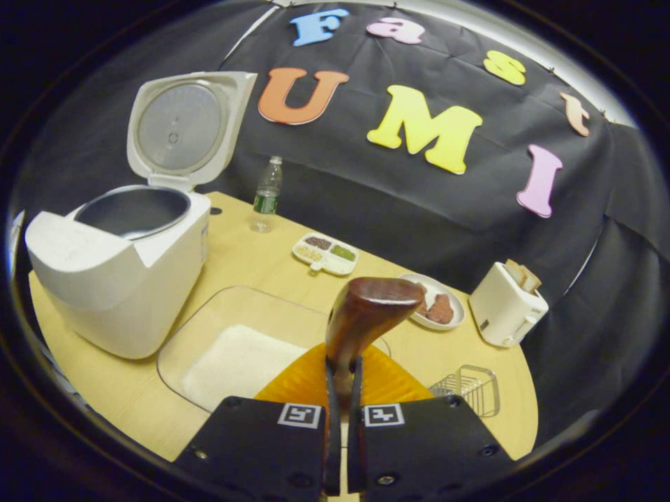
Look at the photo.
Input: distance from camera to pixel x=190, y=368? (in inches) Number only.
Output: 8.0
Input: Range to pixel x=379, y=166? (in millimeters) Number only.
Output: 688
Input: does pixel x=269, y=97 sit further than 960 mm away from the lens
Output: nope
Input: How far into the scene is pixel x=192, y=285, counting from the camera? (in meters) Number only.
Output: 0.308
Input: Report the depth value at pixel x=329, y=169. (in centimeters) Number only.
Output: 72.2
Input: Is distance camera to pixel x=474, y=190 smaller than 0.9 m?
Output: yep
